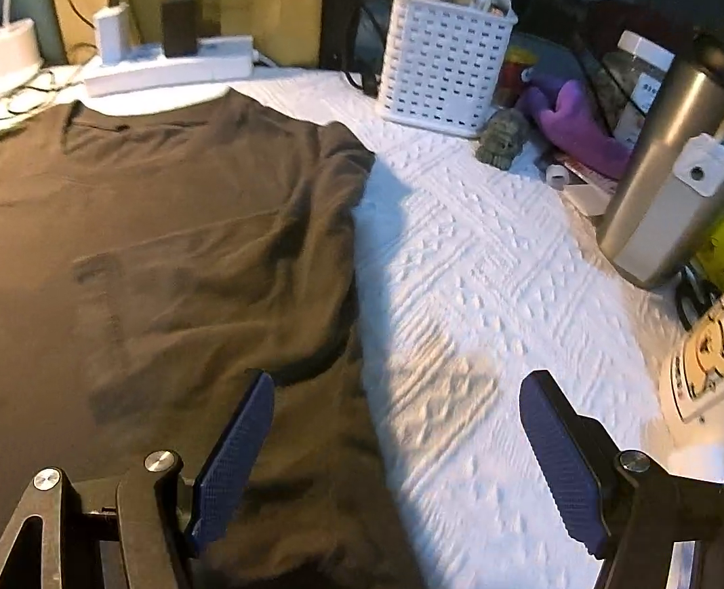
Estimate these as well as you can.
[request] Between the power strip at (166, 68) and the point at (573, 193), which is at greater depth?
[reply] The power strip at (166, 68)
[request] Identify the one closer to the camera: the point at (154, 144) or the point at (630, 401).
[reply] The point at (630, 401)
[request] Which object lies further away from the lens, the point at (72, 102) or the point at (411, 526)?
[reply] The point at (72, 102)
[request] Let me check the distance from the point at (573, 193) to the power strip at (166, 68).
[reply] 393 mm
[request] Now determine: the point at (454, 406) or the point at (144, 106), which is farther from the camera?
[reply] The point at (144, 106)
